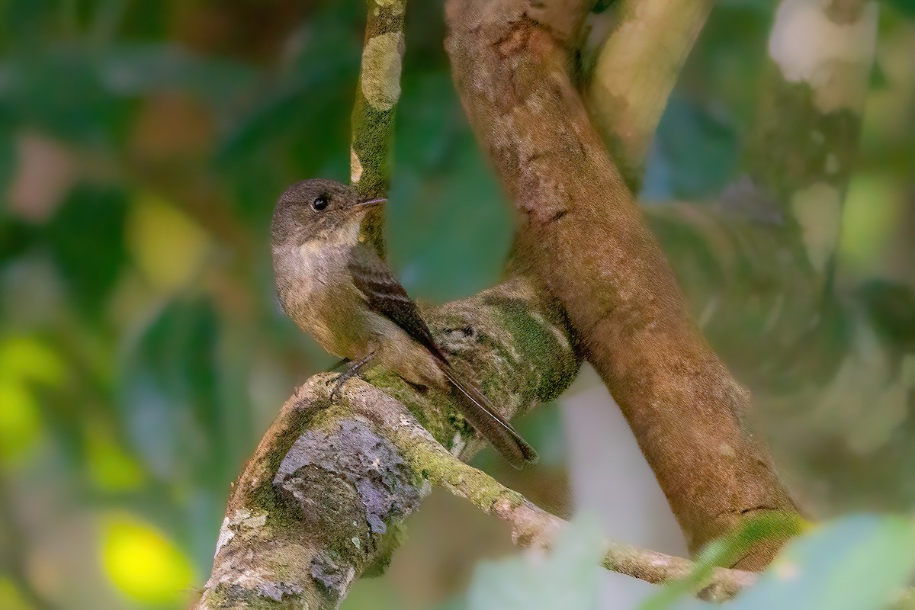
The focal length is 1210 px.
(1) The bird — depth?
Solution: 18.0 in
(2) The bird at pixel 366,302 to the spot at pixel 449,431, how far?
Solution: 2.7 in
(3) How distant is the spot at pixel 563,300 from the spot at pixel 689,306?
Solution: 2.1 in
